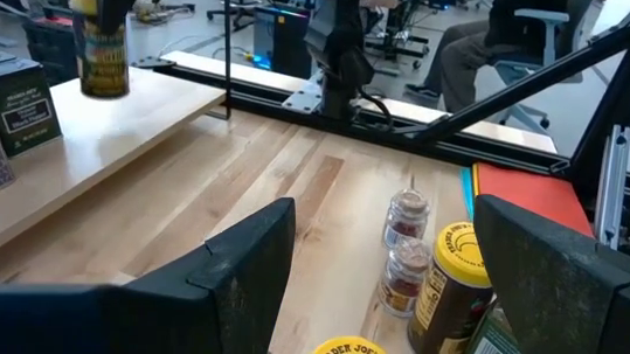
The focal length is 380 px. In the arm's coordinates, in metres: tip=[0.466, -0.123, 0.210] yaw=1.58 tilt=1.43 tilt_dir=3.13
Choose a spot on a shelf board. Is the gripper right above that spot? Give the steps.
Shelf board: pixel (145, 125)
Going straight down, the gripper lands: below the picture
Gap right in the picture: about -0.232 m
Gap up in the picture: about 0.325 m
Picture right, in the arm's axes = (cos(yaw), sin(yaw)) = (cos(1.58), sin(1.58)) = (-0.009, 1.000)
Picture up, in the arm's axes = (-sin(yaw), cos(yaw)) = (-1.000, -0.009)
Move = gap right * picture right + gap up * picture up = -0.232 * (-0.009, 1.000) + 0.325 * (-1.000, -0.009) = (-0.323, -0.235) m
New position = tip + move = (0.466, -0.123) + (-0.323, -0.235) = (0.143, -0.358) m
Length of the move = sqrt((-0.323)^2 + (-0.235)^2) = 0.399 m
Lined up (within 0.02 m)? 0.399 >= 0.02, so no
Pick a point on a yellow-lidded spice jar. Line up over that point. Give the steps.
Yellow-lidded spice jar: pixel (99, 44)
Going straight down, the gripper lands: below the picture
Gap right in the picture: about -0.261 m
Gap up in the picture: about 0.306 m
Picture right, in the arm's axes = (cos(yaw), sin(yaw)) = (cos(1.58), sin(1.58)) = (-0.009, 1.000)
Picture up, in the arm's axes = (-sin(yaw), cos(yaw)) = (-1.000, -0.009)
Move = gap right * picture right + gap up * picture up = -0.261 * (-0.009, 1.000) + 0.306 * (-1.000, -0.009) = (-0.304, -0.264) m
New position = tip + move = (0.466, -0.123) + (-0.304, -0.264) = (0.162, -0.387) m
Length of the move = sqrt((-0.304)^2 + (-0.264)^2) = 0.403 m
Lined up before moving (within 0.02 m)? 0.403 >= 0.02, so no
